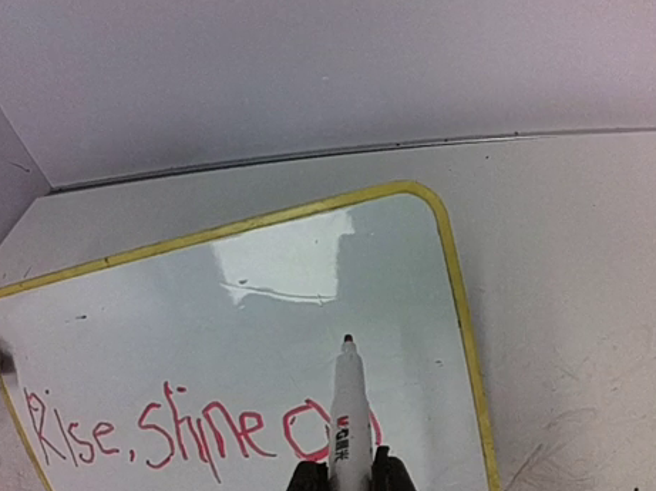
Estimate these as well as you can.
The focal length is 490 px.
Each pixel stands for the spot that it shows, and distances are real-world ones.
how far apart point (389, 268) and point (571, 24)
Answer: About 16.3 inches
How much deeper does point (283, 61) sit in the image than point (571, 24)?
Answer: About 5.2 inches
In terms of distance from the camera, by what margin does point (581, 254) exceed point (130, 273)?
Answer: About 5.9 inches
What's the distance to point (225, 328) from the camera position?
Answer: About 9.5 inches
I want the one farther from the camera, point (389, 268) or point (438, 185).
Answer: Point (438, 185)
